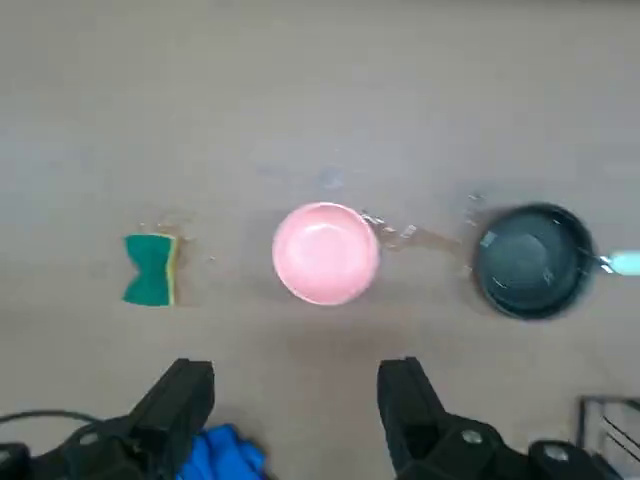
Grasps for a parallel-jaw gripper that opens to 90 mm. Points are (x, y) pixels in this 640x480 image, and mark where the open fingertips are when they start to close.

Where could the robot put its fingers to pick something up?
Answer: [[127, 255], [182, 277]]

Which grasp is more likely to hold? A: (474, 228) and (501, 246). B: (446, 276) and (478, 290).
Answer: A

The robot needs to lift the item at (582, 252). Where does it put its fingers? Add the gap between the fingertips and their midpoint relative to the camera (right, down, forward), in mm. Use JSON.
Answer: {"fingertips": [[473, 226], [504, 243]], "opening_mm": 52, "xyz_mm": [237, -13, 550]}

